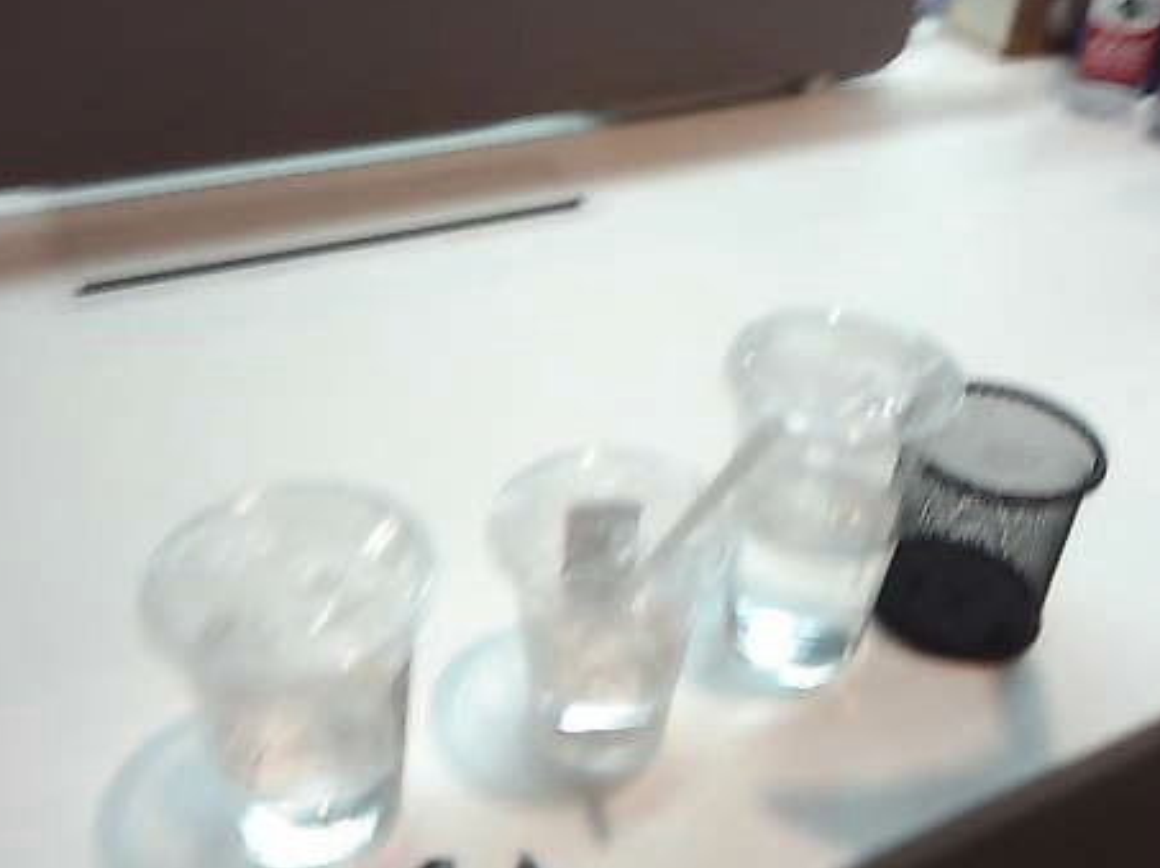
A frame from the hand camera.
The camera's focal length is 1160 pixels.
- Please tell me the depth of the small cup seen at x=285, y=597 as seen from the camera. Round it. Answer in a sentence.
- The range from the camera to the small cup seen at x=285, y=597 is 39 centimeters.
- What would you say the width of the small cup seen at x=285, y=597 is? Round it. Answer in a sentence.
- A grasp on the small cup seen at x=285, y=597 requires a jaw opening of about 8 centimeters.
- How long is the small cup seen at x=285, y=597 please? Round it. Answer in a sentence.
- Judging from the image, the small cup seen at x=285, y=597 is about 14 centimeters long.
